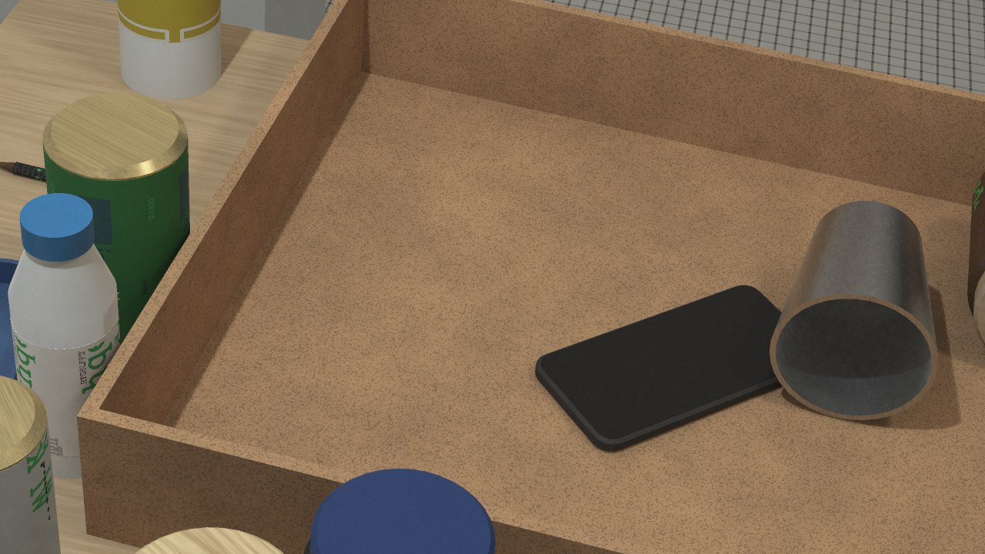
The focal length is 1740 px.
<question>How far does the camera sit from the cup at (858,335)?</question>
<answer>90.7 centimetres.</answer>
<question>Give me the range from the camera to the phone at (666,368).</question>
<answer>88.0 centimetres.</answer>
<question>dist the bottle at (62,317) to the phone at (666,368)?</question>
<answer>30.7 centimetres.</answer>
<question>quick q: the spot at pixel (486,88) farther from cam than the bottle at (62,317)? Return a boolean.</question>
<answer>True</answer>
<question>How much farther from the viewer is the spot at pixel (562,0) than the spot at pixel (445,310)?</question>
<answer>167.5 centimetres.</answer>
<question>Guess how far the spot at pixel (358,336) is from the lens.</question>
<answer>88.8 centimetres.</answer>
